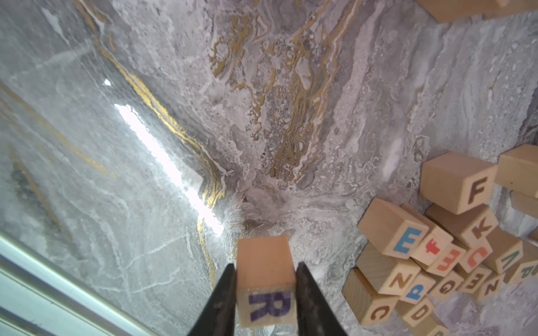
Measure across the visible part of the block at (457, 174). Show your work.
Actual size ≈ 4.2 cm
Opposite edges: (448, 210), (463, 155)
Size in pixels = √((463 - 448)² + (210 - 155)²) = 57 px
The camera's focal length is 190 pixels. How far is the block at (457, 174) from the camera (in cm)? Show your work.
Distance from the camera = focal length · actual size / size in pixels = 190 · 4.2 / 57 = 14.0 cm
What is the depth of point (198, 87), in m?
0.099
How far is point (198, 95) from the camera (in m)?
0.100
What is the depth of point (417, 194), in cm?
16.8
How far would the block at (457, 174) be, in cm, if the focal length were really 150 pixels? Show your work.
Distance from the camera = focal length · actual size / size in pixels = 150 · 4.2 / 57 = 11.1 cm
